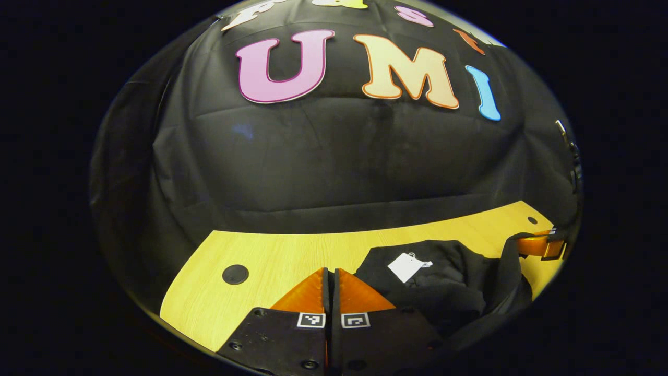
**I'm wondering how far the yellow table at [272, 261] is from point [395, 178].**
About 37.9 cm.

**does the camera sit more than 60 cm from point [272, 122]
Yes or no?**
No.

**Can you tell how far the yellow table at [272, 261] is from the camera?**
About 22.3 cm.

